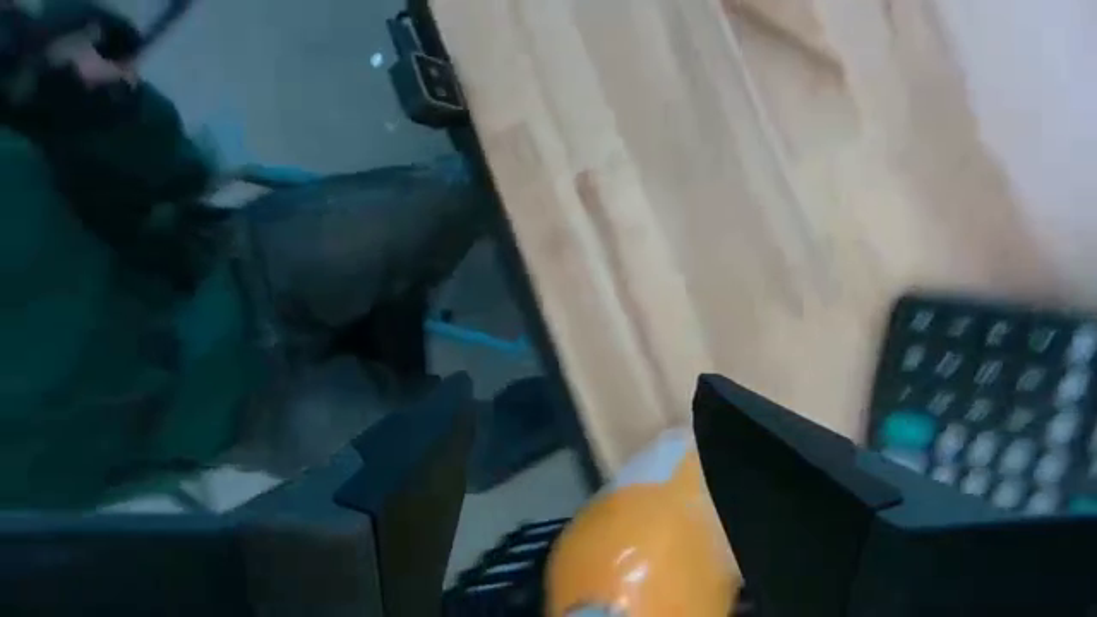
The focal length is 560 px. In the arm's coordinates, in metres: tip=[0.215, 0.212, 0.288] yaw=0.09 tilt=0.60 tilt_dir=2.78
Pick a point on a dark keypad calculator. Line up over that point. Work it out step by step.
Dark keypad calculator: pixel (981, 407)
Going straight down, the gripper lands at: (804, 296)
Error right in the image ~ 0.093 m
Error up in the image ~ -0.053 m
Image right, in the arm's axes = (cos(yaw), sin(yaw)) = (cos(0.09), sin(0.09)) = (0.996, 0.090)
Image up, in the arm's axes = (-sin(yaw), cos(yaw)) = (-0.090, 0.996)
Move = error right * image right + error up * image up = 0.093 * (0.996, 0.090) + (-0.053) * (-0.090, 0.996) = (0.097, -0.044) m
Target = tip + move = (0.215, 0.212) + (0.097, -0.044) = (0.312, 0.168) m
Distance to move = sqrt(0.097**2 + (-0.044)**2) = 0.107 m
Lined up already (within 0.02 m)? 0.107 >= 0.02, so no
